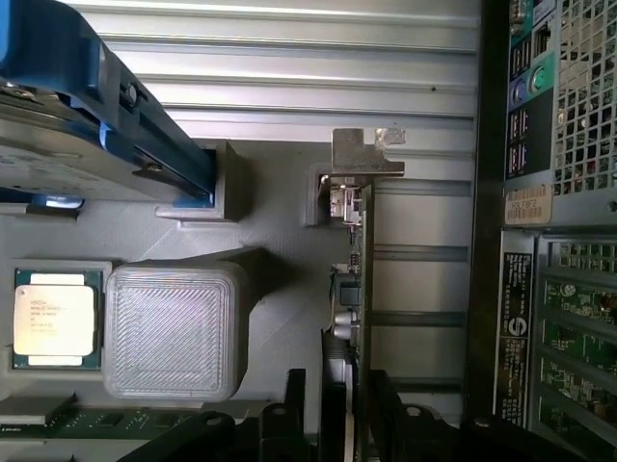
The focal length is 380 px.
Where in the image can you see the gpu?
(360,279)

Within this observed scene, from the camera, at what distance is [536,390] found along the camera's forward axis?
7.85 inches

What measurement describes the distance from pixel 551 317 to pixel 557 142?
0.302ft

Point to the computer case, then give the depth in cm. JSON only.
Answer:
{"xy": [560, 337], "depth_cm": 19.7}

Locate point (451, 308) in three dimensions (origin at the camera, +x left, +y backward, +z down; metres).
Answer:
(-0.084, -0.220, 0.042)

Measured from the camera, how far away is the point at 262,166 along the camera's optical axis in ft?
0.707

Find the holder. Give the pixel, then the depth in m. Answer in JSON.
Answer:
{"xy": [281, 241], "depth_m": 0.215}

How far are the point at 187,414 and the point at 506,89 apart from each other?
0.816 feet

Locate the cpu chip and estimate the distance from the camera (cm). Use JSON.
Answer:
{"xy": [54, 319], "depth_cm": 19.7}

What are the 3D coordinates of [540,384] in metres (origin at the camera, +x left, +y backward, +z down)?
(-0.123, -0.198, 0.079)

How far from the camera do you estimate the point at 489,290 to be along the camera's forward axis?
20.6cm

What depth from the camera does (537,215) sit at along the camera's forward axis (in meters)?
0.174

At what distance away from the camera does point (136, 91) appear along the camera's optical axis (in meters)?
0.093

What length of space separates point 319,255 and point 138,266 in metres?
0.145

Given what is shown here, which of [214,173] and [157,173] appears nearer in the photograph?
[157,173]

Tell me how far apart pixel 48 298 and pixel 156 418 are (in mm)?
85

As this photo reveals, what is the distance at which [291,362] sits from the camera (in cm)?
21.5

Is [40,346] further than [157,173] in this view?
Yes

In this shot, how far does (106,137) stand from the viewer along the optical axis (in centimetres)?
8.4

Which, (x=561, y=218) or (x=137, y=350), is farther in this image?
(x=561, y=218)

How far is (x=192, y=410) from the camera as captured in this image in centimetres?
20.9
